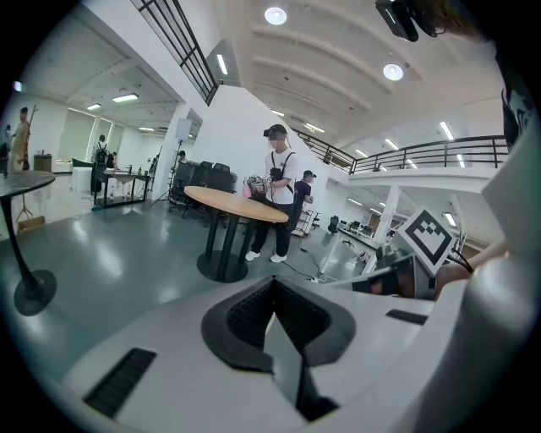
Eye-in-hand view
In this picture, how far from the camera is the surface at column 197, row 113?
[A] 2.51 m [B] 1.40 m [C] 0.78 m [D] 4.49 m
A
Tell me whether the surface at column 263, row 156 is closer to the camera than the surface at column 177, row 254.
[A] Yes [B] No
B
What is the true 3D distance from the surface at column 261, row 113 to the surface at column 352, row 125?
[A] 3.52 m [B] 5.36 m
B
